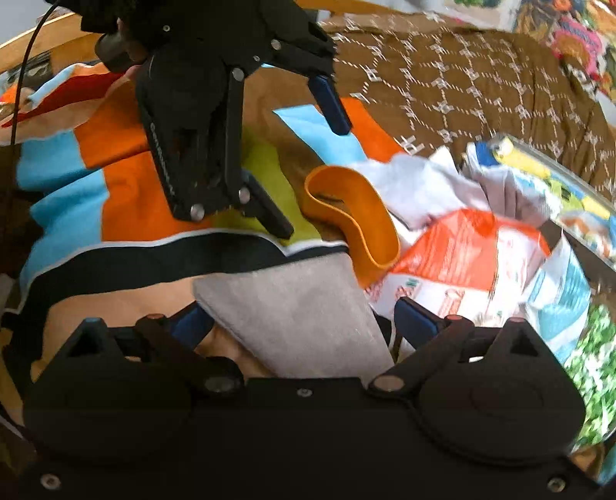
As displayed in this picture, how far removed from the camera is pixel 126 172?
20.9 centimetres

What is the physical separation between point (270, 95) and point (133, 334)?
0.347m

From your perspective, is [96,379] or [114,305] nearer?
[96,379]

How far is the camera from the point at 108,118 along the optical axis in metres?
0.233

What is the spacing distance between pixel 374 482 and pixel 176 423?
3.8cm

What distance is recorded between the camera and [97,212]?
0.183m

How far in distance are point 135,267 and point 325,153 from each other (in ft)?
0.781

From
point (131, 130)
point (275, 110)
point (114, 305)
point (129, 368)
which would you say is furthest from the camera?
point (275, 110)

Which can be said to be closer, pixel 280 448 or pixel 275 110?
pixel 280 448

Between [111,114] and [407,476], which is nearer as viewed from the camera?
[407,476]

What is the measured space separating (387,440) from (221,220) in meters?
0.199

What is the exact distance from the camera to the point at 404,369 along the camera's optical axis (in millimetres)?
65

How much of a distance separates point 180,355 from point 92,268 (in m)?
0.147

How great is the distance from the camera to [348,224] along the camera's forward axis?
22.0 centimetres

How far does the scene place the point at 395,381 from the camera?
6.0 centimetres

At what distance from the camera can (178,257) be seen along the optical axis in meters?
0.185

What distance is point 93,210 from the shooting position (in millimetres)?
182

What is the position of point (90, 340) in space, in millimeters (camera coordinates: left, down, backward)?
(74, 28, -70)

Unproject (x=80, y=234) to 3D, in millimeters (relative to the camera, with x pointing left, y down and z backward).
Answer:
(180, -15, -167)

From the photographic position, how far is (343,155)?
325 millimetres

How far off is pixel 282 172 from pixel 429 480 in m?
0.269

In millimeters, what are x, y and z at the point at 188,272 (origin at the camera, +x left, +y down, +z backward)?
(86, 12, -184)

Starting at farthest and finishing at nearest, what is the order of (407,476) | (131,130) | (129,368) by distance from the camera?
(131,130)
(129,368)
(407,476)
